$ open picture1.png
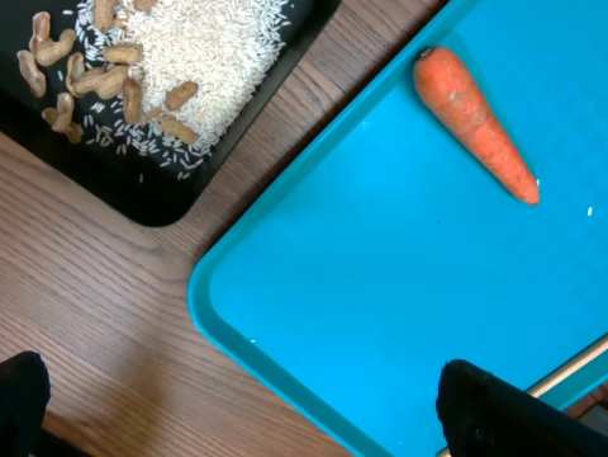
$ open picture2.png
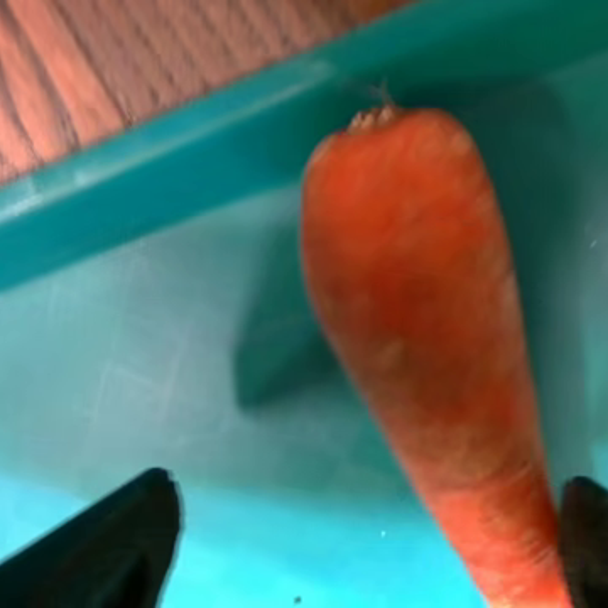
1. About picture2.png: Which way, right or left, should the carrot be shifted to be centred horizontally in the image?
left
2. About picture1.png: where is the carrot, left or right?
right
